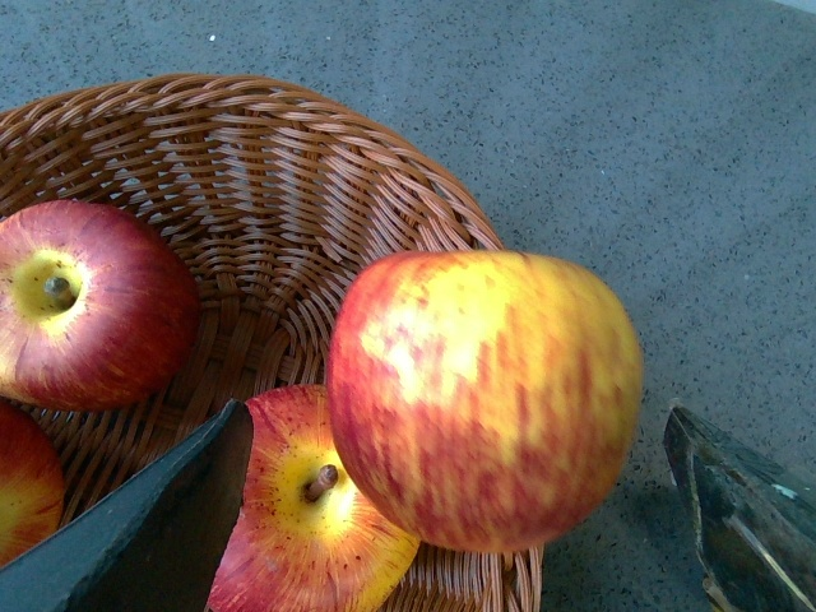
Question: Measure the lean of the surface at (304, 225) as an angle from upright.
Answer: Around 25 degrees.

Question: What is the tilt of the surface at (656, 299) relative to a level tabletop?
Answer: Around 0 degrees.

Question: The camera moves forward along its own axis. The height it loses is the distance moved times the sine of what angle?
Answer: Around 67 degrees.

